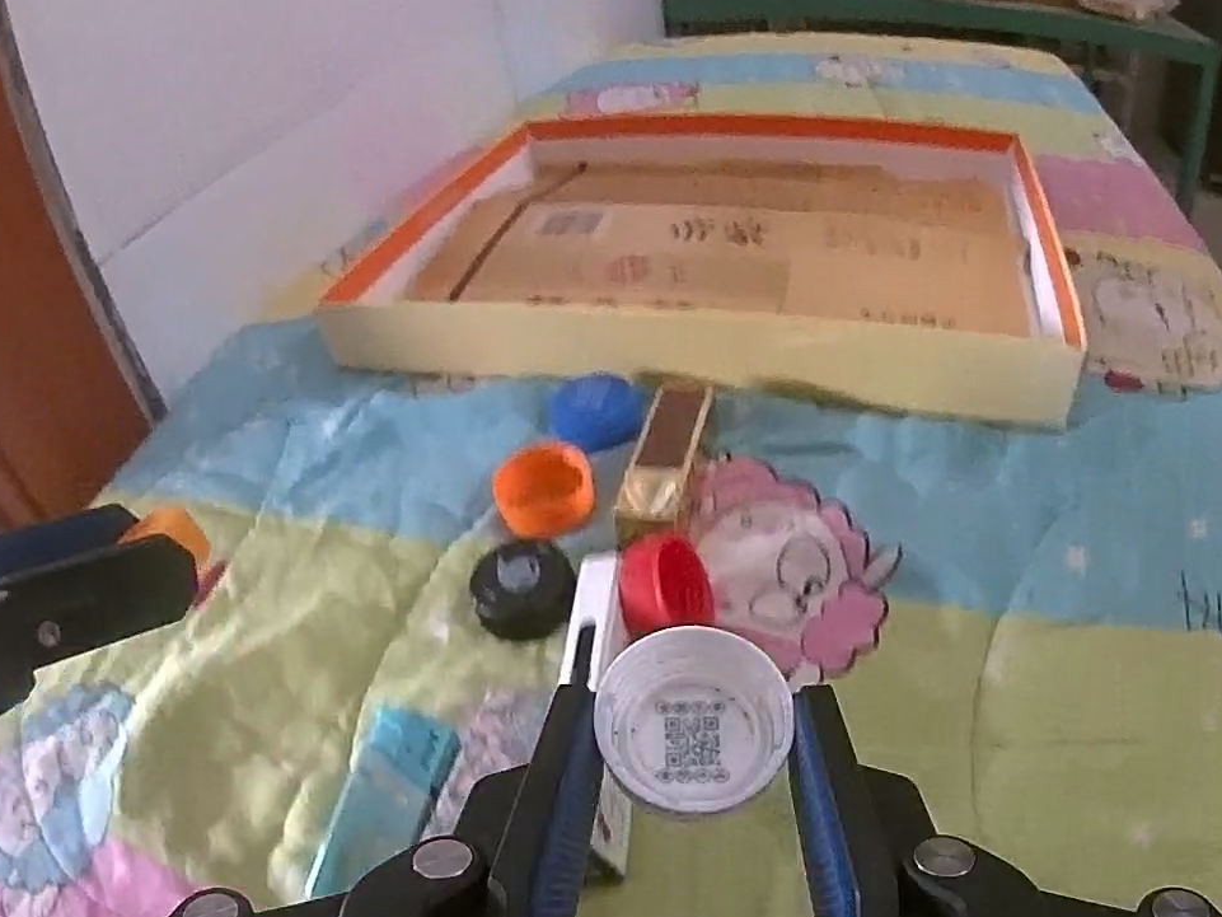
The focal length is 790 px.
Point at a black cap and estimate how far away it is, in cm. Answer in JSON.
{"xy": [521, 583], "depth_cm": 20.8}
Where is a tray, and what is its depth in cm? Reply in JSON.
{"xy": [692, 360], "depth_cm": 27.0}
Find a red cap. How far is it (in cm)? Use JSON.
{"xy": [668, 583], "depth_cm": 19.2}
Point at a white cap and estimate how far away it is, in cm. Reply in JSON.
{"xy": [693, 716], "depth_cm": 11.6}
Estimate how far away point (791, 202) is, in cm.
38.6
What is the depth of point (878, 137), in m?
0.40
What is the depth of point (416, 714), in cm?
18.1
